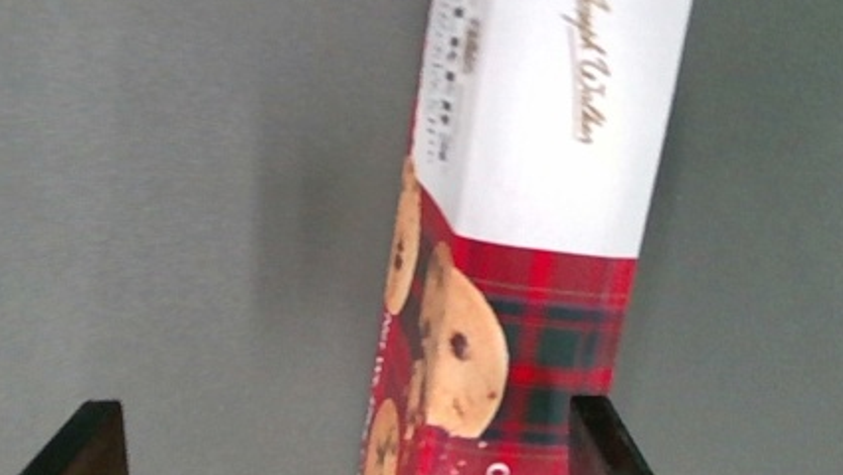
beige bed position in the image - Not visible
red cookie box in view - 1
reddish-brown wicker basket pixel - Can't see any reddish-brown wicker basket
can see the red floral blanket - 0
